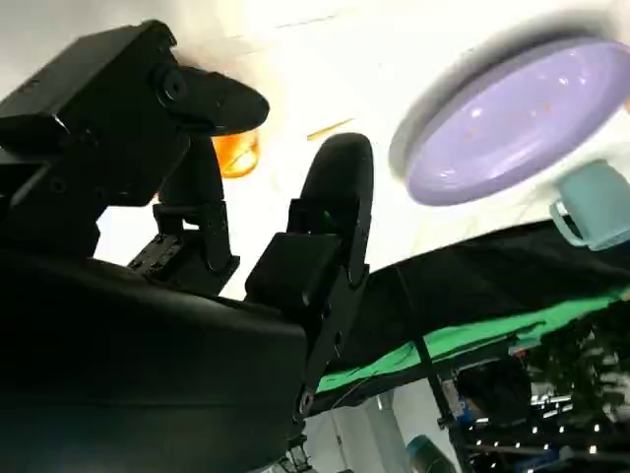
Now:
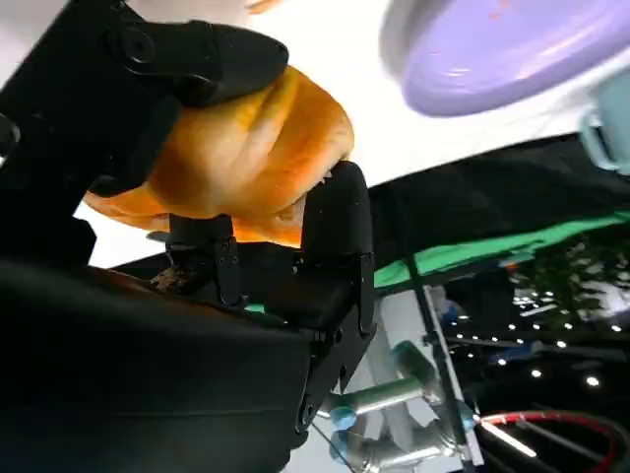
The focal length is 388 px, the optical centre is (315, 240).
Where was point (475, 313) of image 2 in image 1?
[493, 414]
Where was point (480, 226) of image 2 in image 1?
[483, 307]
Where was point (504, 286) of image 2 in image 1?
[518, 380]
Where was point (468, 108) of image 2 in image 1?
[457, 199]
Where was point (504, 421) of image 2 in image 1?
out of view
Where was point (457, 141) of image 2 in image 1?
[452, 227]
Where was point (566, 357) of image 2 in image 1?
[601, 465]
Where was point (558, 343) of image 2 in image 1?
[590, 448]
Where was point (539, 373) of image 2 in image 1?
out of view
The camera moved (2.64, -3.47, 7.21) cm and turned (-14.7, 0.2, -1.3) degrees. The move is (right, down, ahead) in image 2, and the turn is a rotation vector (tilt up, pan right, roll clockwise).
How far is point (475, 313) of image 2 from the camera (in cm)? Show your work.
Same point in image 1: (493, 414)
Lens distortion: small
With the camera's turn undone = (493, 414) rotated by (14.7, -0.2, 1.3) degrees = (475, 308)
Shift in y = 308 − 313 = -5 px, too small to triangulate
Depth ≈ 310.5 cm
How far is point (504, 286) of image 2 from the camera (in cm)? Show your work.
Same point in image 1: (518, 380)
Lens distortion: small
With the camera's turn undone = (518, 380) rotated by (14.7, -0.2, 1.3) degrees = (503, 279)
Shift in y = 279 − 286 = -7 px, too small to triangulate
Depth ≈ 314.5 cm
